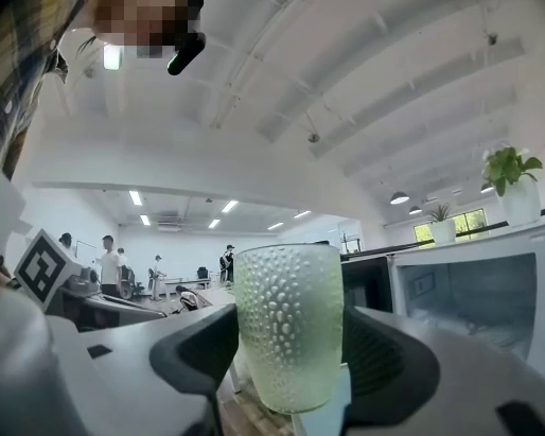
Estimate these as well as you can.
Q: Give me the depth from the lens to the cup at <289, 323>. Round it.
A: 7 centimetres
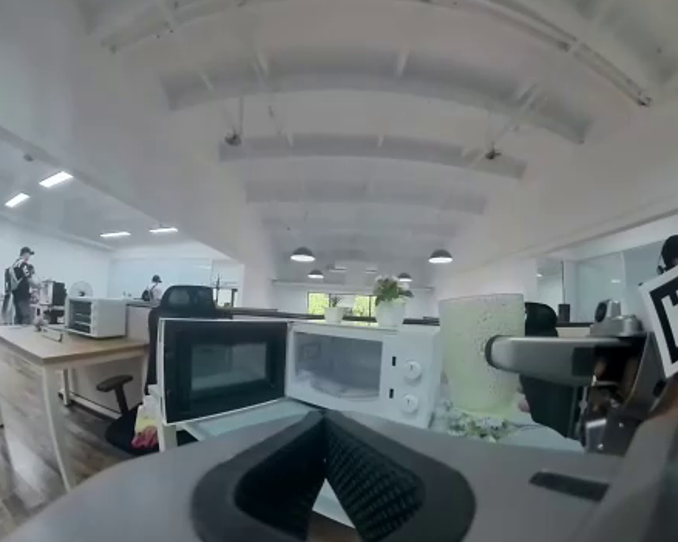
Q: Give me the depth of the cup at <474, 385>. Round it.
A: 18 centimetres
